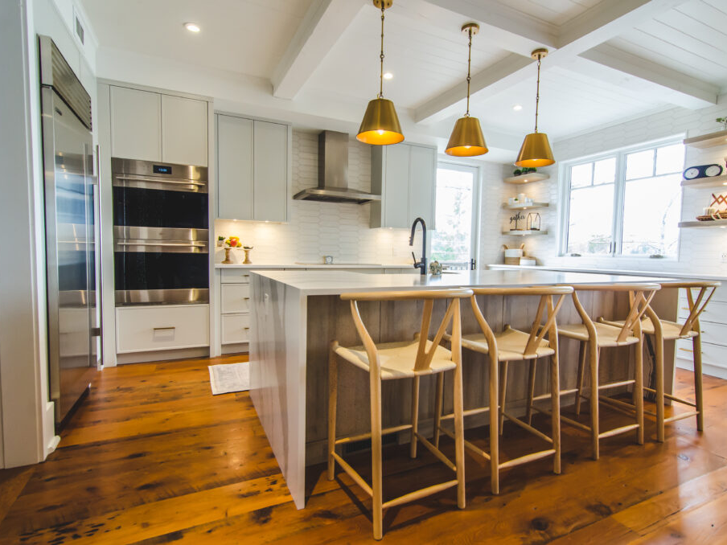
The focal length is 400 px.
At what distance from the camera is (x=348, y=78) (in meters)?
3.88

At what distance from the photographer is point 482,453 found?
1747 mm

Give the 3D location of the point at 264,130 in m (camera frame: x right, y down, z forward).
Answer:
(-1.04, -1.51, 4.29)

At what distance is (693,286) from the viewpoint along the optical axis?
2184 mm

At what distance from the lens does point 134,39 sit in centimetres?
337

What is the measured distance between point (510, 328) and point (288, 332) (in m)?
1.22

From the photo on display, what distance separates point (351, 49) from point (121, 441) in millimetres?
3199

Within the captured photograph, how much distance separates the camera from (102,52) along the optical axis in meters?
3.50

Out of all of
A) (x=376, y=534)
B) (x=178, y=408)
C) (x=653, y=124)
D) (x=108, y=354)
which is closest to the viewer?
(x=376, y=534)

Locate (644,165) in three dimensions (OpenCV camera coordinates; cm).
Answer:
(330, -126, 452)

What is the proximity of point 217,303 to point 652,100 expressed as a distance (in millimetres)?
4872

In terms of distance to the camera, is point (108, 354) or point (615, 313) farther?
point (108, 354)

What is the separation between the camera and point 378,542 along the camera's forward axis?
1417mm

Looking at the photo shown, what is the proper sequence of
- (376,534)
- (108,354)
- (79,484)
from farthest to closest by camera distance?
(108,354)
(79,484)
(376,534)

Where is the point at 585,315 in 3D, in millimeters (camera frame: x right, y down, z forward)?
(1096, 213, 1916)

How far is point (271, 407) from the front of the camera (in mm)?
2080

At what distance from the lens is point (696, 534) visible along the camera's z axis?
143cm

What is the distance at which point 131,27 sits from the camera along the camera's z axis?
125 inches

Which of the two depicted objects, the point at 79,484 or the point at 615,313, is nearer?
the point at 79,484

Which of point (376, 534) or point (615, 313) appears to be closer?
point (376, 534)

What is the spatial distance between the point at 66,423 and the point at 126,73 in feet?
9.46

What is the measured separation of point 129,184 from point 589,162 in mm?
5389

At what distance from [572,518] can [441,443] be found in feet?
2.37
